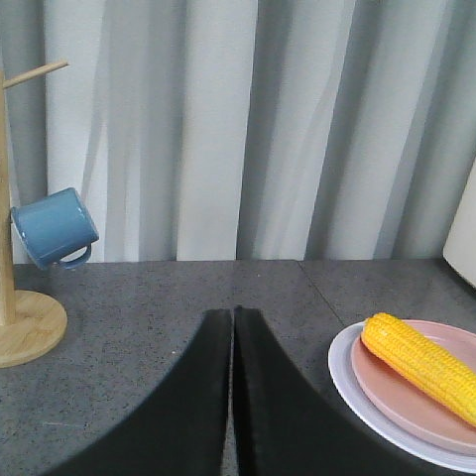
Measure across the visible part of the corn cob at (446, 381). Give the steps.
Actual span ≈ 4.6 cm
Endpoints: (434, 398), (460, 362)
Span in the image = √((460 - 434)² + (398 - 362)²) = 44 px
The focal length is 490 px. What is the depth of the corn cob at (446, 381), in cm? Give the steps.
Distance = focal length · actual span / span in the image = 490 · 4.6 / 44 = 51.2 cm
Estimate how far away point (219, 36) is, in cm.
60.9
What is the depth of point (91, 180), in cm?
65.4
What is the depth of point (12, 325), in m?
0.551
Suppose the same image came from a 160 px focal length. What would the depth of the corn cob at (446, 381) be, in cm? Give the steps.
Distance = focal length · actual span / span in the image = 160 · 4.6 / 44 = 16.7 cm
